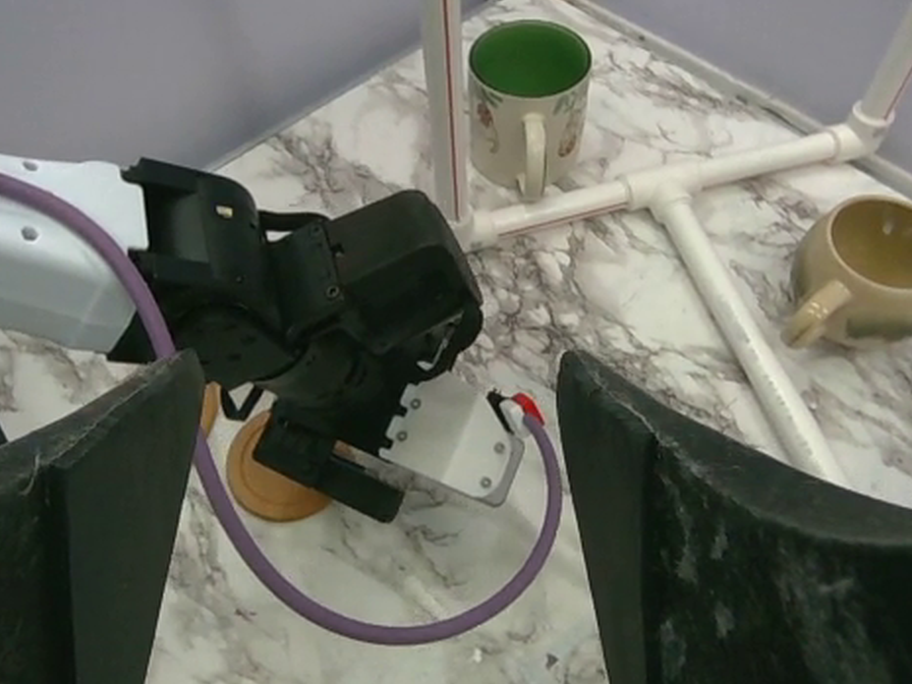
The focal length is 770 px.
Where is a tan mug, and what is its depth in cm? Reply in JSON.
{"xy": [877, 262], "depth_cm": 56.9}
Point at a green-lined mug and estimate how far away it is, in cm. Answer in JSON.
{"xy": [527, 65], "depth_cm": 68.9}
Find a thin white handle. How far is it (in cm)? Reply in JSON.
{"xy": [531, 183], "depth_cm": 62.5}
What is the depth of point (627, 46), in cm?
81.2
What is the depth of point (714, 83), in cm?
77.3
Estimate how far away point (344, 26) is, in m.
0.811
